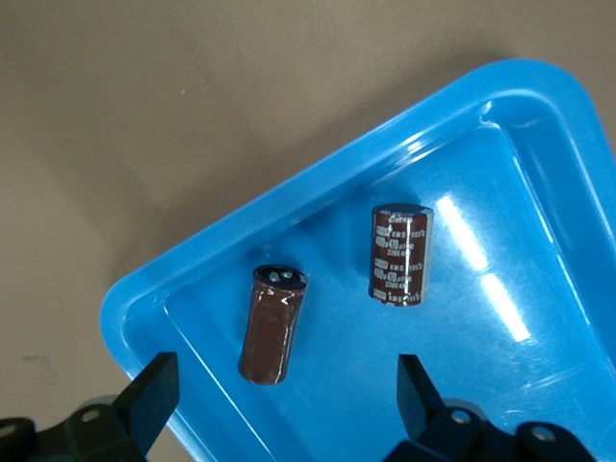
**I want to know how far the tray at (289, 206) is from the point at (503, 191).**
approx 10.9 cm

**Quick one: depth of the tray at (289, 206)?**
Approximately 16.8 cm.

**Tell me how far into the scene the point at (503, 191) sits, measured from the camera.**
Somewhere near 18.7 cm.

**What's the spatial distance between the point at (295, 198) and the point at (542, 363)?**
Around 17.1 cm, point to point.

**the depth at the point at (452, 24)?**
Close to 17.0 cm.

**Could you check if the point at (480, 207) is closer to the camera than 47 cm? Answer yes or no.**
Yes.

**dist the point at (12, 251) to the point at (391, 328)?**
About 23.5 cm, straight-line.

